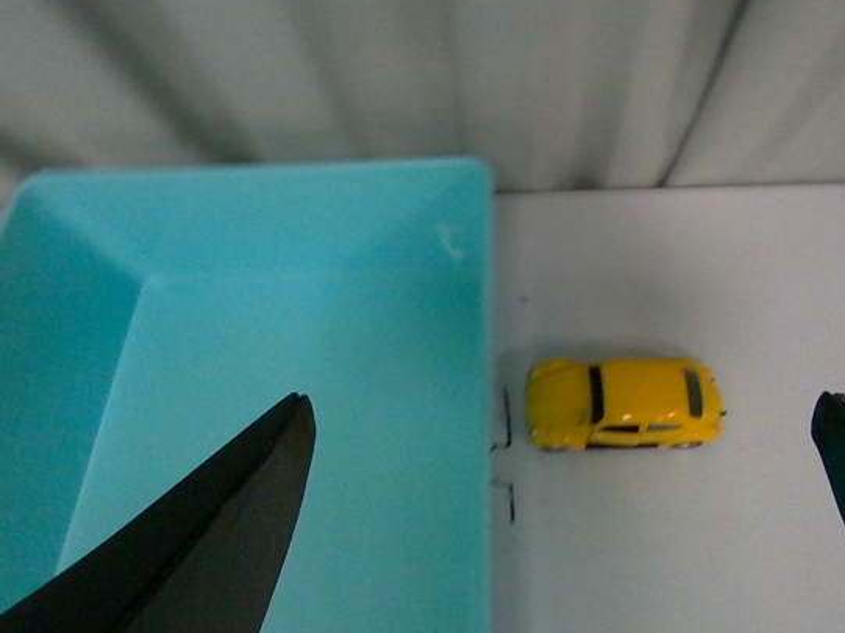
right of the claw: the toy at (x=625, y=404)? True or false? True
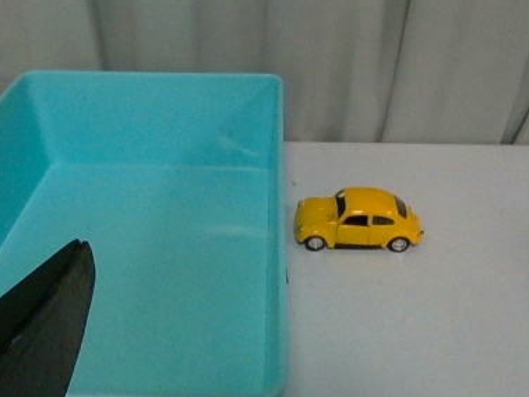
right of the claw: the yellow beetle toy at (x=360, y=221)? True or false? True
